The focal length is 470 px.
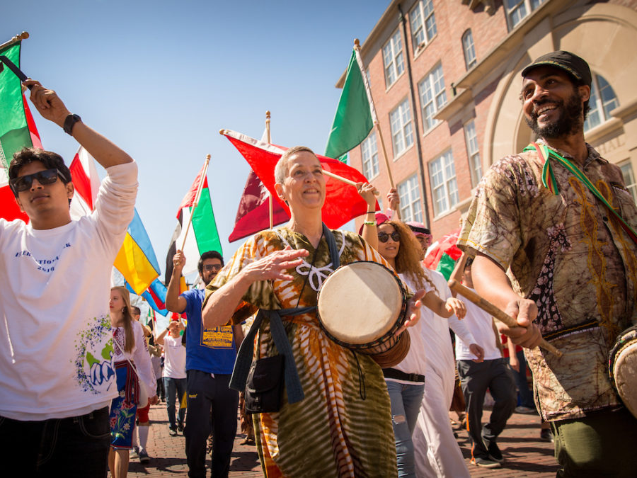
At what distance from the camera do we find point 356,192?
6241 millimetres

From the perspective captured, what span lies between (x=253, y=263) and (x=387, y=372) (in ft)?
6.56

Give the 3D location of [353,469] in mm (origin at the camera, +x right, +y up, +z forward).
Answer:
(166, -1098, 2262)

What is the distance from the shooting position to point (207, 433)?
4.73 meters

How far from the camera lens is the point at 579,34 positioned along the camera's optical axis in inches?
466

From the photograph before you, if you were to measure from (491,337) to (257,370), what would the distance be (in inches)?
181

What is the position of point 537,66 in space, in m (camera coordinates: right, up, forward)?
(1.07, 0.84, 2.36)

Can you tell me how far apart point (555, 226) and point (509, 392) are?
4.51 m

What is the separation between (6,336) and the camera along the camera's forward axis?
7.58 ft

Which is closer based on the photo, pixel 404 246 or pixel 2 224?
pixel 2 224

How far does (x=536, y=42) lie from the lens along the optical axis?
13097mm

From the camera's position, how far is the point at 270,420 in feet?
7.96

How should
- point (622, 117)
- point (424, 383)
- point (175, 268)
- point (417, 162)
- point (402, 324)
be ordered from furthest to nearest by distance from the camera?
point (417, 162), point (622, 117), point (175, 268), point (424, 383), point (402, 324)

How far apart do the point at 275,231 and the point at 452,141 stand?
17.0 metres

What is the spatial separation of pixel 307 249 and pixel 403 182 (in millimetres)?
21687

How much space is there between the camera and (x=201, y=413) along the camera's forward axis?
4.78m

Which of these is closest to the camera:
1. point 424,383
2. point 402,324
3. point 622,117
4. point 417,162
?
point 402,324

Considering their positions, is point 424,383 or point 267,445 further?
point 424,383

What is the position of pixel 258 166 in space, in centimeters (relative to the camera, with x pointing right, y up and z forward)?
(-81, 98, 636)

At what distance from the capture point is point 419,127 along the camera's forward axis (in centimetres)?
2212

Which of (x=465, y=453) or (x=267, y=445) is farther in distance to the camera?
(x=465, y=453)

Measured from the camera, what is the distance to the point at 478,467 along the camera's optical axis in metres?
5.65

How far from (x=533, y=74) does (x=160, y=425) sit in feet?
40.6
